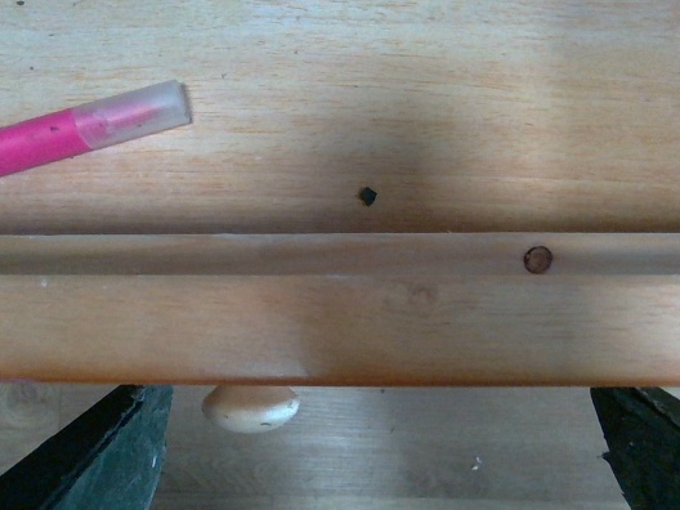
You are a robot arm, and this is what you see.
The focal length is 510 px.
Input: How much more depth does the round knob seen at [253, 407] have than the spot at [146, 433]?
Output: ~0.036 m
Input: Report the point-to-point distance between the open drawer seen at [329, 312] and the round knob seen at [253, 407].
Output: ~0.066 m
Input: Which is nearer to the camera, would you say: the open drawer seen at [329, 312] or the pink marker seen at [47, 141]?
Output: The open drawer
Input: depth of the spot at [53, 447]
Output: ~0.072 m
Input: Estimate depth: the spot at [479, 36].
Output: ~0.171 m
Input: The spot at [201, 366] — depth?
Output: ~0.068 m
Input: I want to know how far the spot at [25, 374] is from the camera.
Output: ~0.069 m
